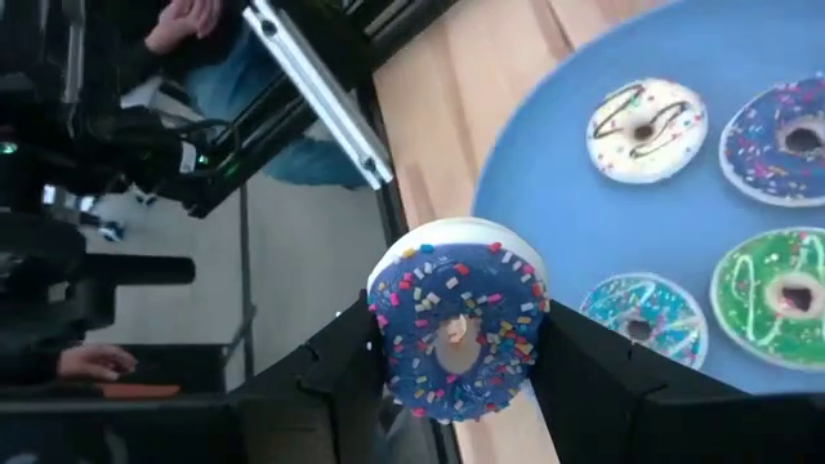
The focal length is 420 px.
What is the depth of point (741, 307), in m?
0.15
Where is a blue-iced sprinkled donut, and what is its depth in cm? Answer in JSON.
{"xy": [771, 150], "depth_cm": 15.8}
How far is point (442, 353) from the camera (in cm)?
9.0
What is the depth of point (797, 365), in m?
0.14
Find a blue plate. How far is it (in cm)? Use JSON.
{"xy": [606, 227], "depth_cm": 20.3}
